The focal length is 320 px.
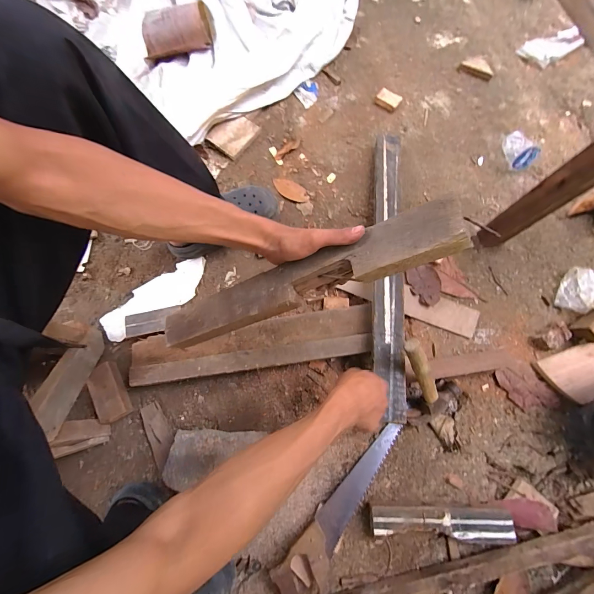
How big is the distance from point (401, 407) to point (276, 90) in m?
0.84

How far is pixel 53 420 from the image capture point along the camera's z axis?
53.8cm

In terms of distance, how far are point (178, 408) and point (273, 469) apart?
424 millimetres

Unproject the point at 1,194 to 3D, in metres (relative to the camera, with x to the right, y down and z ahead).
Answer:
(-0.247, -0.086, 0.266)

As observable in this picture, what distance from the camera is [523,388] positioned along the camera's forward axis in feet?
2.10

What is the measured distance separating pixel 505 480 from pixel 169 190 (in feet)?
2.50

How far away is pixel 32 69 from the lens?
274 mm

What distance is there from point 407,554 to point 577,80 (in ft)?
3.88

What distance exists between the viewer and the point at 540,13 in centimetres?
90.6

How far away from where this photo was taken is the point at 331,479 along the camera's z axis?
0.63 m

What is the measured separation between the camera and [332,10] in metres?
0.84

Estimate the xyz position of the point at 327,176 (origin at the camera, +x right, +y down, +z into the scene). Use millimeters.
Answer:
(78, -307, 808)

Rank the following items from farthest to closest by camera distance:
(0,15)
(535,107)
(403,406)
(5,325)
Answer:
1. (535,107)
2. (403,406)
3. (5,325)
4. (0,15)

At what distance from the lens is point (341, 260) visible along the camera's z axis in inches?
15.90

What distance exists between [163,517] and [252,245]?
303mm

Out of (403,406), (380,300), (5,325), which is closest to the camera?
(5,325)

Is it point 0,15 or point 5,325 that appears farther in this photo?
point 5,325

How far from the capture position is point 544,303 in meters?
0.69

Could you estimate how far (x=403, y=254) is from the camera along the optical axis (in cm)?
35.9

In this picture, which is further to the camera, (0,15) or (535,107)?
(535,107)

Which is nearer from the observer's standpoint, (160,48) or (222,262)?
(222,262)

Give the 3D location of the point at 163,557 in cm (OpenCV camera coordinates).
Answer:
(-11.0, 21.5, 26.2)

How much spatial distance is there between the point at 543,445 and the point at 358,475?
36.2 cm
